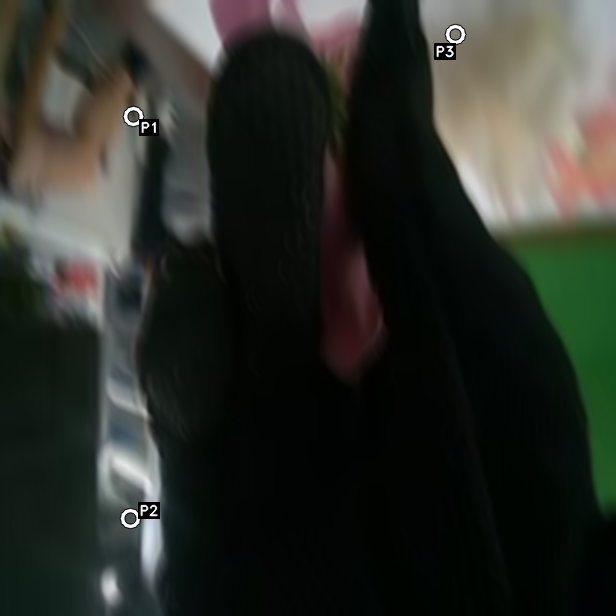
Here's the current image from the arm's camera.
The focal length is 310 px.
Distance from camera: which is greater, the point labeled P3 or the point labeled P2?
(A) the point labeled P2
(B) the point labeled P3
A

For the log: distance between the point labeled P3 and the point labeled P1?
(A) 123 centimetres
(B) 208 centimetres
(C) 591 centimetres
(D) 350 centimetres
B

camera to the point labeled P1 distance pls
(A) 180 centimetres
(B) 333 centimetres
A

